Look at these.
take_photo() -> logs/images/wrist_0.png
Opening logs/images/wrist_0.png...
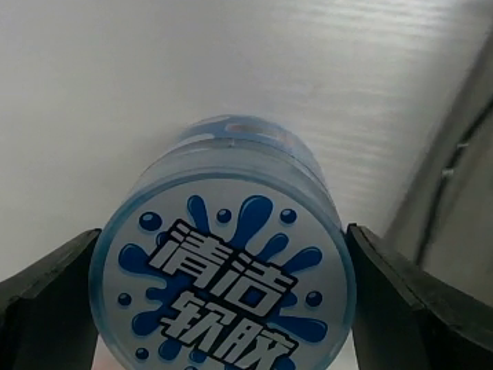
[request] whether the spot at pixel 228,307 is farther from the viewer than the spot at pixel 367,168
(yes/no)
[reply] No
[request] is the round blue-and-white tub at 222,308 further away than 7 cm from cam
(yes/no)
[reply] Yes
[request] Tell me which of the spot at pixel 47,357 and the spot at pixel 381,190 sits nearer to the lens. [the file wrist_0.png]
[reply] The spot at pixel 47,357
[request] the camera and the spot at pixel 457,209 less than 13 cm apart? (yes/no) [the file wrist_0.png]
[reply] No
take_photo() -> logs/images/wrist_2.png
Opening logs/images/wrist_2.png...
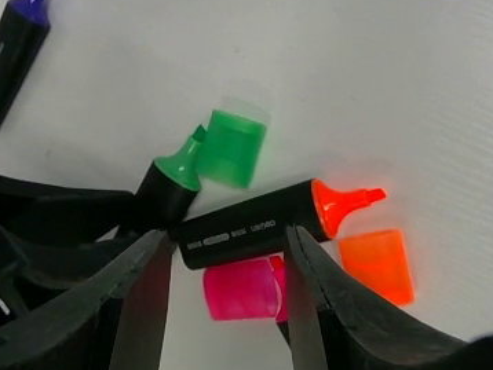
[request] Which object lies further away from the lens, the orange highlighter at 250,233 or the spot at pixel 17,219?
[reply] The orange highlighter at 250,233
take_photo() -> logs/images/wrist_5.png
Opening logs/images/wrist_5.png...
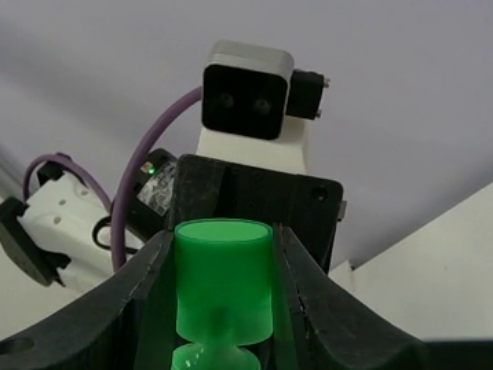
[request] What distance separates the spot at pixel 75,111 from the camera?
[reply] 72.1 cm
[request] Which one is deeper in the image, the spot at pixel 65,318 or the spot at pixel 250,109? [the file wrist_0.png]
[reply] The spot at pixel 250,109
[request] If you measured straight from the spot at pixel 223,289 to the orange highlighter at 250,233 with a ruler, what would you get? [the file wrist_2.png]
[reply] 3.1 cm
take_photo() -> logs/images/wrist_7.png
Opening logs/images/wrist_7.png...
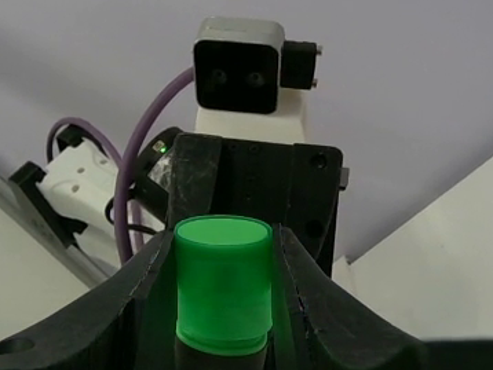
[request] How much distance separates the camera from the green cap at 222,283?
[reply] 12.9 cm
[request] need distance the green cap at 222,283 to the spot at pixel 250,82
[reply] 15.5 cm
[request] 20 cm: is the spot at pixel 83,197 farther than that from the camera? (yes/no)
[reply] Yes
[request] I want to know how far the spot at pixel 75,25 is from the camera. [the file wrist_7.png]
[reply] 71.9 cm
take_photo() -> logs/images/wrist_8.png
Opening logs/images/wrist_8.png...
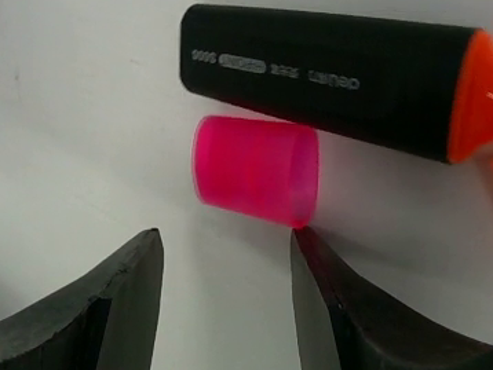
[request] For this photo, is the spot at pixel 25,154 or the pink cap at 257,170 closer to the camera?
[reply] The pink cap at 257,170
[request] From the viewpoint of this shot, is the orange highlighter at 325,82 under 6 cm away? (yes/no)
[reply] No
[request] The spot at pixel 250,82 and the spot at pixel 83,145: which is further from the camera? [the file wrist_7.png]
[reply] The spot at pixel 83,145
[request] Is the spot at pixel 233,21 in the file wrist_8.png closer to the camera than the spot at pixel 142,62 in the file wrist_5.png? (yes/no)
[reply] Yes
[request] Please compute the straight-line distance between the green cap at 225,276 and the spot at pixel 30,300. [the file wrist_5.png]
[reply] 83.8 cm
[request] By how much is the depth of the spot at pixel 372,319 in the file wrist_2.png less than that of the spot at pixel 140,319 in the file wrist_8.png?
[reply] 2.8 cm
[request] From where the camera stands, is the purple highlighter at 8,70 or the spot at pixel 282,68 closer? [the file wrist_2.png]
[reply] The spot at pixel 282,68
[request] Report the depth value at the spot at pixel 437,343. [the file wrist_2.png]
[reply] 7.2 cm
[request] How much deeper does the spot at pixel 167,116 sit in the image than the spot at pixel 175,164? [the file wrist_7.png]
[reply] 50.5 cm
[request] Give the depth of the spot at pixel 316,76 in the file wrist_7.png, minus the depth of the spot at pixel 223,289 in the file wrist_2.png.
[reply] 47.3 cm
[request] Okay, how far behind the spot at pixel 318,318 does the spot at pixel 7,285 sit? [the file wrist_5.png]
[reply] 78.6 cm
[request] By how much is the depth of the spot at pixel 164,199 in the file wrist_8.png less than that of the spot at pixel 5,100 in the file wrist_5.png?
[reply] 54.4 cm
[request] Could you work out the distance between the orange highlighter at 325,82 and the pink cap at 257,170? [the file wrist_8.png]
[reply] 2.9 cm
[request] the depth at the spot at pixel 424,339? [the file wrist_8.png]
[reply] 7.5 cm
